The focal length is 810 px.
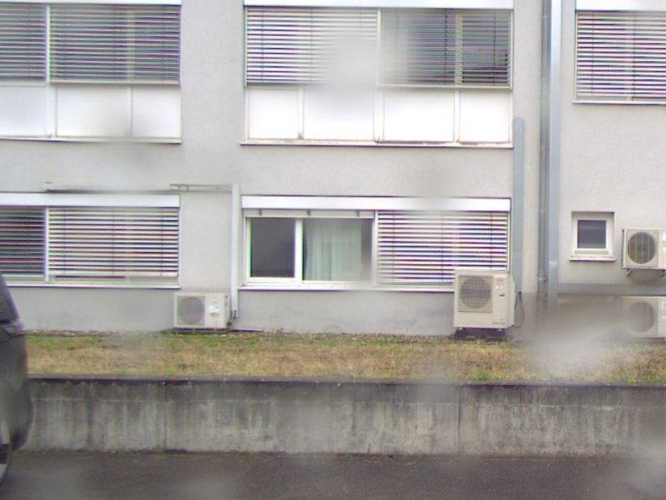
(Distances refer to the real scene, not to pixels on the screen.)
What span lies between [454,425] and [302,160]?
6.85 m

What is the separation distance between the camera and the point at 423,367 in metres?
8.21

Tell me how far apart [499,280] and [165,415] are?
5967 mm

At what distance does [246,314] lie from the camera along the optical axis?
531 inches

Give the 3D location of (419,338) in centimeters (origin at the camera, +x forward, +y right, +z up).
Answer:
(1156, 121, -120)

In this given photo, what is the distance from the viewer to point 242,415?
7.73 metres

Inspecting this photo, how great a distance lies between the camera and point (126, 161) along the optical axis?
14.0m

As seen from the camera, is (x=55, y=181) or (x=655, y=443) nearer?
(x=655, y=443)

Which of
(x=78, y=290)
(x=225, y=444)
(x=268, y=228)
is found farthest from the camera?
(x=268, y=228)

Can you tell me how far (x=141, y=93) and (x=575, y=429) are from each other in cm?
957

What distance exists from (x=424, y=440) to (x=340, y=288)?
599 centimetres

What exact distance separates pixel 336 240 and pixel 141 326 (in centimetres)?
318

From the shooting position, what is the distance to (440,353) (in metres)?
9.34

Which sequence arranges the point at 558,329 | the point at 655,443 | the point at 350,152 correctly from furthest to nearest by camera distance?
the point at 350,152 → the point at 558,329 → the point at 655,443

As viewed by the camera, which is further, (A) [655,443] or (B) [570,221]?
(B) [570,221]

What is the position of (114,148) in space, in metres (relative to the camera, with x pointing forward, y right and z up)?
(14.03, -3.31, 1.49)

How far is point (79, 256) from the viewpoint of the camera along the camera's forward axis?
14233mm

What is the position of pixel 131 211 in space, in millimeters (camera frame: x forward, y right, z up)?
(14036, -3079, 554)

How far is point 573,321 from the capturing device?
12.0 metres

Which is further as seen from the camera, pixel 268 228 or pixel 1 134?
pixel 268 228

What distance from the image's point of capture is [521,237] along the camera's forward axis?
12.6 m

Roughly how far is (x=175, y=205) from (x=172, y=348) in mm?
3963

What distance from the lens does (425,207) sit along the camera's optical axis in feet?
42.7
